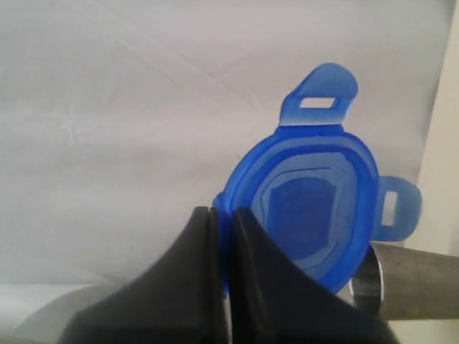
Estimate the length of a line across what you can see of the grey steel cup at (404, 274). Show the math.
Physical size ≈ 6.9 cm
Edge pixels: (404, 248), (404, 319)
Size in the image = 319 - 248 = 71 px
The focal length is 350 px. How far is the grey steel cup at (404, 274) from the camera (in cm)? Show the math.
Depth = focal length * physical size / size in the image = 350 * 6.9 / 71 = 34.0 cm
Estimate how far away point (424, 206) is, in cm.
51.1
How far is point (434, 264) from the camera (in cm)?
36.4
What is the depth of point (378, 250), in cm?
35.7
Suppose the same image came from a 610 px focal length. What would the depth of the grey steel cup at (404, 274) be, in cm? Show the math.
Depth = focal length * physical size / size in the image = 610 * 6.9 / 71 = 59.3 cm
